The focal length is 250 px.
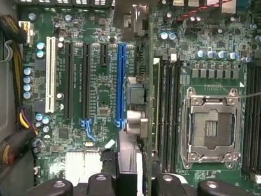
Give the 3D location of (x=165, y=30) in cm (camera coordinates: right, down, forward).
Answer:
(4.2, -8.2, 30.4)

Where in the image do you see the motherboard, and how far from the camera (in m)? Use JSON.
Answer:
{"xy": [70, 140], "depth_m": 0.299}

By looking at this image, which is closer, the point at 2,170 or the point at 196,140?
the point at 2,170

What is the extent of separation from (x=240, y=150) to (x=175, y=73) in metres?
0.13

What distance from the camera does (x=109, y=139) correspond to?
1.003 ft

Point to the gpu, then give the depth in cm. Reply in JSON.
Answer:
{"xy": [128, 169], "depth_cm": 12.2}

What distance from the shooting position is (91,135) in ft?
0.99

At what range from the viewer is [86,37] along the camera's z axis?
0.29m

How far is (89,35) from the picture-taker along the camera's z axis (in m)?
0.29

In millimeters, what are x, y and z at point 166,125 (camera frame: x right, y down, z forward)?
(44, 34, 313)

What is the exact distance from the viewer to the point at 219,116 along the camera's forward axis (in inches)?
12.63

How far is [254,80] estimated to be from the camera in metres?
0.32

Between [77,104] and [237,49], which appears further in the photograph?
[237,49]

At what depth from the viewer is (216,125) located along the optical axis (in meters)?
0.32

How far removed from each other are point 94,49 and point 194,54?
0.12 meters

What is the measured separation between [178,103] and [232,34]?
4.34 inches

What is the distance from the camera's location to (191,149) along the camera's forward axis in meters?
0.32

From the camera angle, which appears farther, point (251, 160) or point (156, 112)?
point (251, 160)

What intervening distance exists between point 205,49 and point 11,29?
0.22 m
